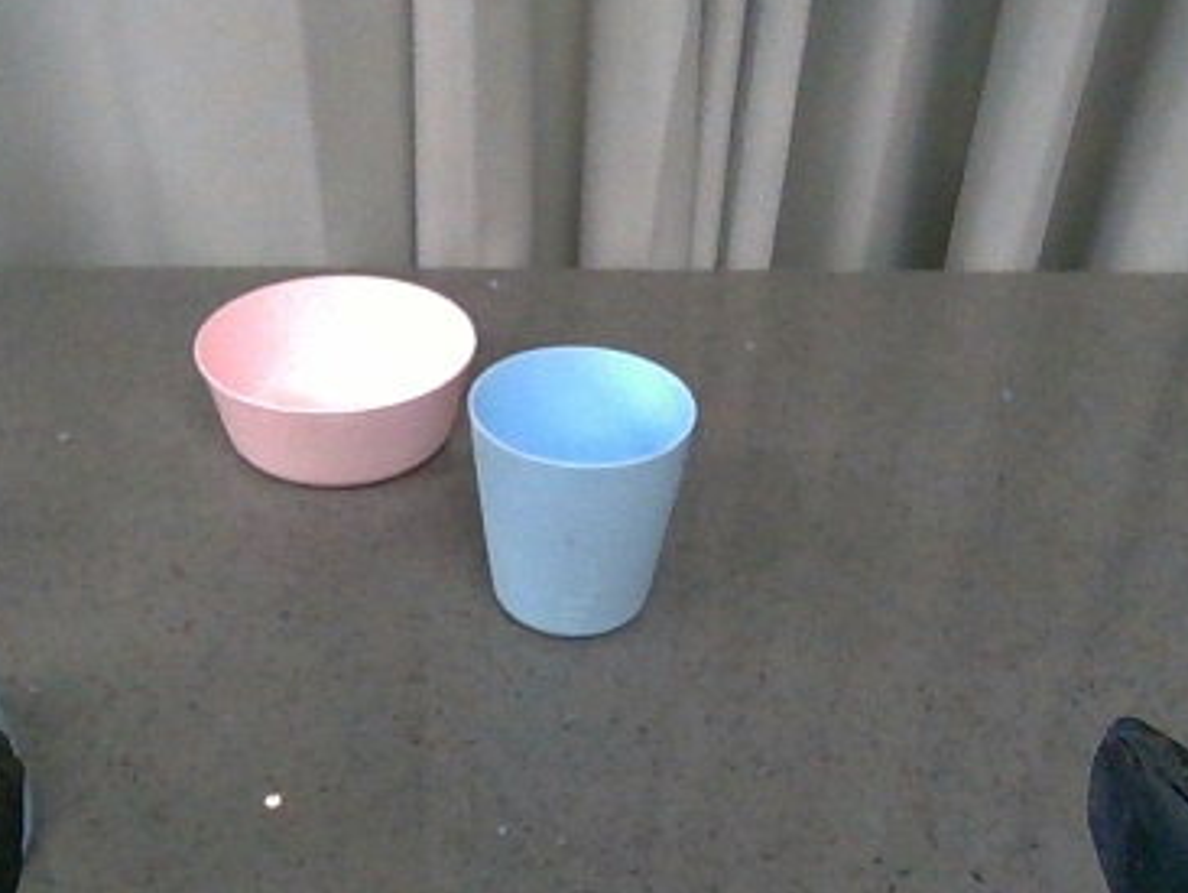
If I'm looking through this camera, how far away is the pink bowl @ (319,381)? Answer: approximately 0.619 m
